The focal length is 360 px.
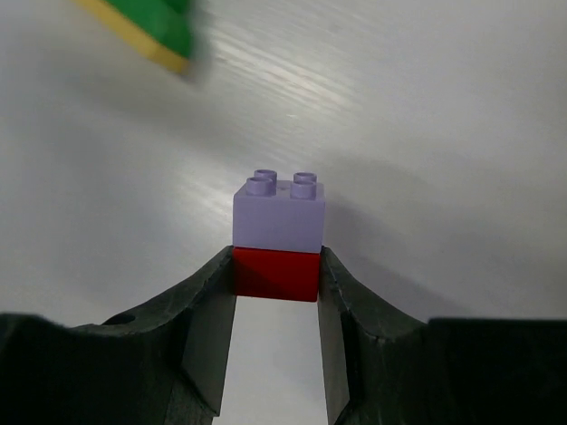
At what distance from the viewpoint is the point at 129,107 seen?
20.8 cm

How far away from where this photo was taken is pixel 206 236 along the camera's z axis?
0.209 m

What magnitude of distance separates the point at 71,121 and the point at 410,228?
0.210 metres

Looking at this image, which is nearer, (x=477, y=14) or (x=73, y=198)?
(x=477, y=14)

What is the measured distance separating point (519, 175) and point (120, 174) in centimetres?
21.8

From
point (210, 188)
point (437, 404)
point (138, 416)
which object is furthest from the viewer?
point (210, 188)

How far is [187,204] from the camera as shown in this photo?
20.9 centimetres

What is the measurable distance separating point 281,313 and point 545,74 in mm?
179

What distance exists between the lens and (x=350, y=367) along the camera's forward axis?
6.1 centimetres

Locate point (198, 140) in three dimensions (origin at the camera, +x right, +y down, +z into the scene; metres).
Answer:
(-0.048, -0.041, 0.202)

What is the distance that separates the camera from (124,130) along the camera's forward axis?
0.693 feet

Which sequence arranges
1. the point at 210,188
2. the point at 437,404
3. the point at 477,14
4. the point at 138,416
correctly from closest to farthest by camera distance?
the point at 437,404
the point at 138,416
the point at 477,14
the point at 210,188

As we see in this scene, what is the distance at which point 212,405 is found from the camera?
10.0 centimetres

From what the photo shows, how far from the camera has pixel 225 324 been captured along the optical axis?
0.390 ft

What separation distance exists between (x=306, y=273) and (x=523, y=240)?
118 millimetres

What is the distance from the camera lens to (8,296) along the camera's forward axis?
0.249 meters

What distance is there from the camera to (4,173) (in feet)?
0.770

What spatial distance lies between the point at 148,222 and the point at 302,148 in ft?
0.342

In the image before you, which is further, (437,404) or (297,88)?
(297,88)

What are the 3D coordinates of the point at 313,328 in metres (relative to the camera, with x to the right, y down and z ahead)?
(0.017, 0.066, 0.203)

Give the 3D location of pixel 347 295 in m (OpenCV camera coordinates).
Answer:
(0.017, 0.022, 0.092)

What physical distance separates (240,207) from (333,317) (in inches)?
2.36

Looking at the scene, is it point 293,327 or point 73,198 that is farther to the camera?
point 73,198
